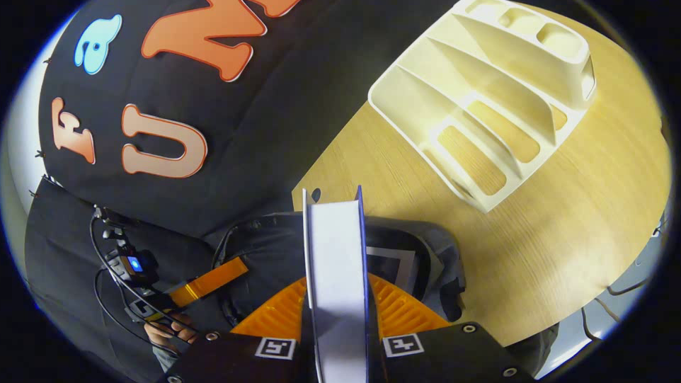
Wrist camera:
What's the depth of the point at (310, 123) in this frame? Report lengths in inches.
26.2
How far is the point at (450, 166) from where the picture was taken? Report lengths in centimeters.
38.8
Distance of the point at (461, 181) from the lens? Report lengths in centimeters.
36.6
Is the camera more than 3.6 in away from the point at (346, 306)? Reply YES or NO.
YES
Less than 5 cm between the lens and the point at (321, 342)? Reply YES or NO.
NO
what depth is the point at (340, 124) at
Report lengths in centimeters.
71.4
